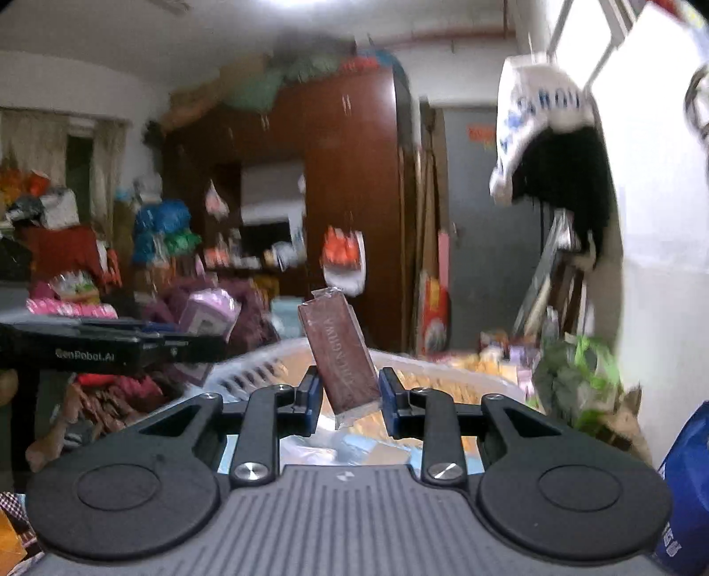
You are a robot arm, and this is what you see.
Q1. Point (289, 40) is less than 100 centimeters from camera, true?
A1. no

